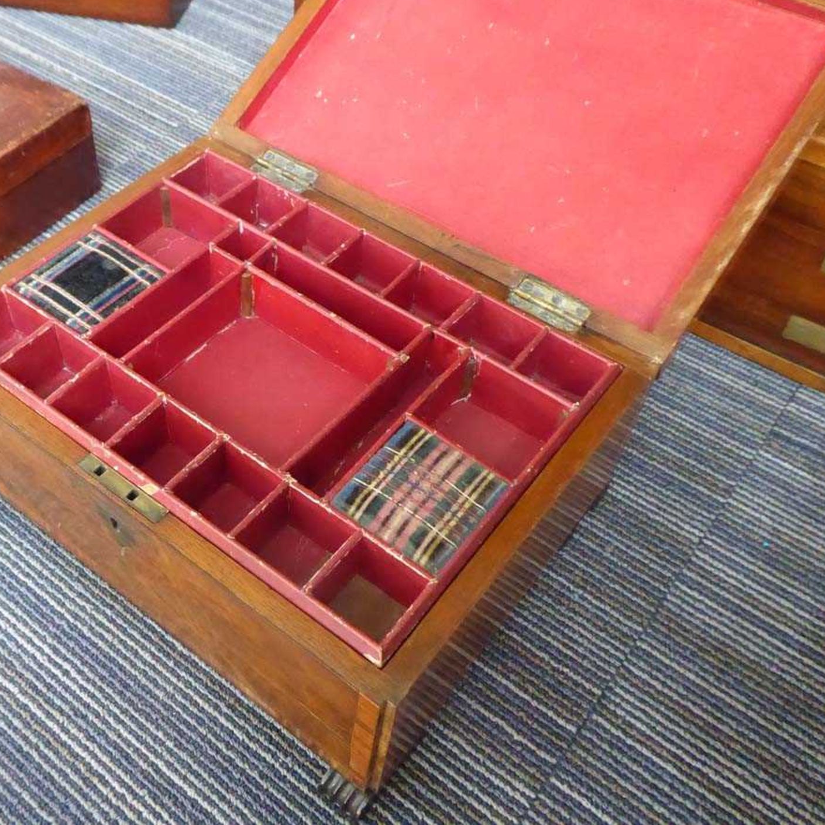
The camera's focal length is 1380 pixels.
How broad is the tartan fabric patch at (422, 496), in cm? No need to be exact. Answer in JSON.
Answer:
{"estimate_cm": 6}
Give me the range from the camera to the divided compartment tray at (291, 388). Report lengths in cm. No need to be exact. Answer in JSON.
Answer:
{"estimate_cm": 64}
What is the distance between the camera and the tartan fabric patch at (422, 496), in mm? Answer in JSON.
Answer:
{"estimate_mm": 567}
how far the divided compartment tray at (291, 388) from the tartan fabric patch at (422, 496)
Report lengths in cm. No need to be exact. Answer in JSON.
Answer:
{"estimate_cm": 10}
